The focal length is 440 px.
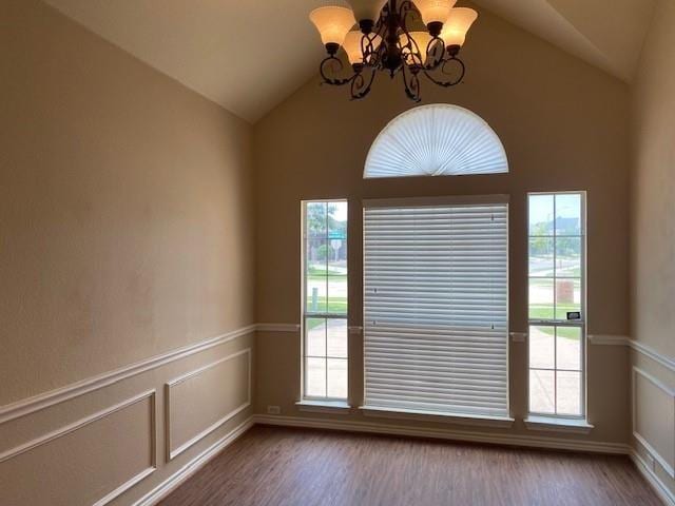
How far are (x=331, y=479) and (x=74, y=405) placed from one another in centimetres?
182

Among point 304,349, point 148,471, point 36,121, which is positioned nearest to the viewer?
point 36,121

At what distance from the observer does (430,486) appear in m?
3.07

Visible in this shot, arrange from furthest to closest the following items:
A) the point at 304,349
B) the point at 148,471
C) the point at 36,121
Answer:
the point at 304,349 > the point at 148,471 > the point at 36,121

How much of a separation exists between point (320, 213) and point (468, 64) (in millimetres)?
1850

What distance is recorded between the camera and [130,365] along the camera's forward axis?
269cm

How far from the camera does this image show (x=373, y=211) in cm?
405

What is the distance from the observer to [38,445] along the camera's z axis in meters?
2.09

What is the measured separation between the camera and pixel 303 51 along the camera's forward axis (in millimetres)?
3736

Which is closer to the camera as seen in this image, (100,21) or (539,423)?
(100,21)

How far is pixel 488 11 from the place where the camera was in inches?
146

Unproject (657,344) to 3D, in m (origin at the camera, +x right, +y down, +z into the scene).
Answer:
(2.15, 0.61, 2.96)

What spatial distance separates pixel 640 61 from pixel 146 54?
3.43m

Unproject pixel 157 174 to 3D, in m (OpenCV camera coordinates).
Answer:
(-1.21, -0.53, 2.97)

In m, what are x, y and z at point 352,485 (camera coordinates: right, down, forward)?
(0.11, 1.64, 3.11)

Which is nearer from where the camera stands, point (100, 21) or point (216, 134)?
point (100, 21)

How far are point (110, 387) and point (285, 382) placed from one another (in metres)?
1.94

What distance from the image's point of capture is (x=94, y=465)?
2424 mm

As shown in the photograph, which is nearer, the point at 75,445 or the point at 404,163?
the point at 75,445

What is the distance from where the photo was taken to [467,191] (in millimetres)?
3822

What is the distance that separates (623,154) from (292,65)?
9.22 ft

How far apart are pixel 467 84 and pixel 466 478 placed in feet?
10.3

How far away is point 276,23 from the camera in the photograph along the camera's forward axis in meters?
3.26
